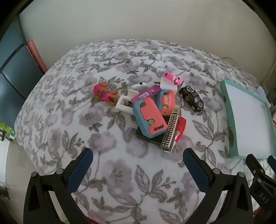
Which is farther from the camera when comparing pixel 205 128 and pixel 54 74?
pixel 54 74

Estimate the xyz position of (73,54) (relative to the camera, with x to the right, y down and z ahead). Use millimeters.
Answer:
(-387, -382, 463)

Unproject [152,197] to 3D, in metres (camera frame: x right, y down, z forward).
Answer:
(0.026, 0.140, 0.150)

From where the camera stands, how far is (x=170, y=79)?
217 millimetres

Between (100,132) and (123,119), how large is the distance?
0.059m

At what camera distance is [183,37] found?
14.56 inches

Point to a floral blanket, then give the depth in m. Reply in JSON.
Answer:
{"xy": [51, 137], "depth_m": 0.221}

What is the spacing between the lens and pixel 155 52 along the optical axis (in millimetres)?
353

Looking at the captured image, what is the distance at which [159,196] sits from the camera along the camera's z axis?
149 millimetres

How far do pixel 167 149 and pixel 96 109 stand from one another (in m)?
0.187

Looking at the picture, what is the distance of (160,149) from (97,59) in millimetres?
420

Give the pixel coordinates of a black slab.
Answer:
(147, 139)

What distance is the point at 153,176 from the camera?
0.554 feet

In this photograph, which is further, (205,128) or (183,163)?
(205,128)

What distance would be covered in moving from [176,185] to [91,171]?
165mm

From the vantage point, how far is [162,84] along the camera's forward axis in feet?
0.767

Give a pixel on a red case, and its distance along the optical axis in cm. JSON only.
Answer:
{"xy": [181, 129], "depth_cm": 18.9}

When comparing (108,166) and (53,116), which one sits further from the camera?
(53,116)

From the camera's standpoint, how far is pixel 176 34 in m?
0.372

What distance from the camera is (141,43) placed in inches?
16.00
